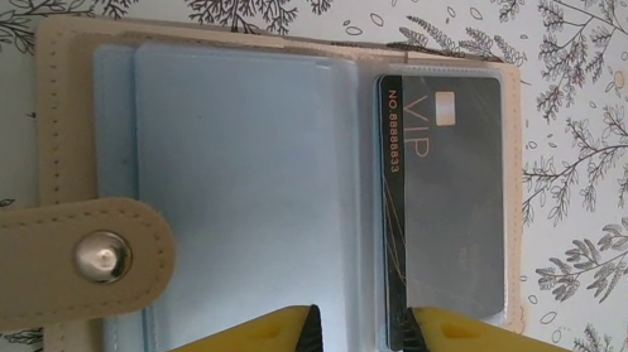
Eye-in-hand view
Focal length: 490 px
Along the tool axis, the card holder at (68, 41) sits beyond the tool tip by 38 mm.
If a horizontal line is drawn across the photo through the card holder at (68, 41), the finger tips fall below it.
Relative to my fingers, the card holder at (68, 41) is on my left.
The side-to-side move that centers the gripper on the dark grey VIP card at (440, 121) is 25 mm right.
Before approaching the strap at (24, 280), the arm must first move 62 mm left and 11 mm up.
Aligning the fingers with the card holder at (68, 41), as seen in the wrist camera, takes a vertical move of 46 mm up.
